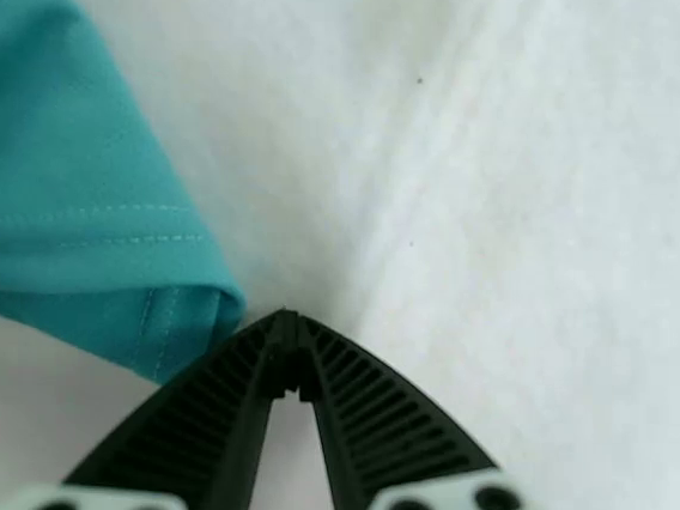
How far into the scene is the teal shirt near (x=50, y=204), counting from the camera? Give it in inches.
4.3 inches.
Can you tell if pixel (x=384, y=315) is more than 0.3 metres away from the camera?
No.
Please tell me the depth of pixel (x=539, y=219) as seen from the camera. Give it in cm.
12.7 centimetres.
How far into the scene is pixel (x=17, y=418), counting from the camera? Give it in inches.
5.6 inches.
